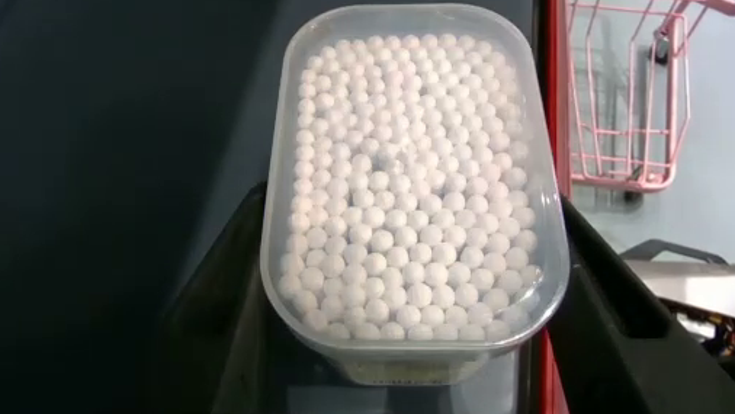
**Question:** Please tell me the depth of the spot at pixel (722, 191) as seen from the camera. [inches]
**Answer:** 48.0

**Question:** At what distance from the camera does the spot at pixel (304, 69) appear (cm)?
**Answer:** 12.9

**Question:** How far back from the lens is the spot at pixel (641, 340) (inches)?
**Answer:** 3.4

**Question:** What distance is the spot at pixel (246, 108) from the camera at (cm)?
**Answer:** 24.3

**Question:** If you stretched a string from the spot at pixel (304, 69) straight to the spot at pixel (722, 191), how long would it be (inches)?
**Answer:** 56.3

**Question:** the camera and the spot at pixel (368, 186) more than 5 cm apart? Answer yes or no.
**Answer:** yes

